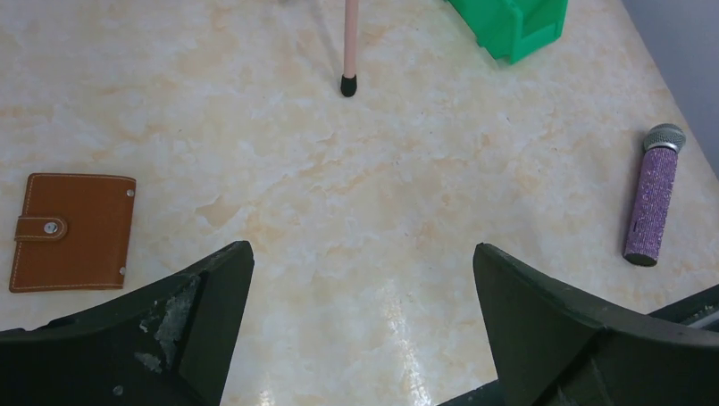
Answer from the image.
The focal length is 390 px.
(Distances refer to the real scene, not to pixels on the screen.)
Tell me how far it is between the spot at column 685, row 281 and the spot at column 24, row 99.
about 32.8 inches
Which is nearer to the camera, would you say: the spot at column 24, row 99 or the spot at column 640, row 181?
the spot at column 24, row 99
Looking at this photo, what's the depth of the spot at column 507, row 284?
about 4.4 inches
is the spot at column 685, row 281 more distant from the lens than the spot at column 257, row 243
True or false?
true
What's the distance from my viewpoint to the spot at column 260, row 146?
about 16.6 inches
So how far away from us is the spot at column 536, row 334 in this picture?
about 3.7 inches
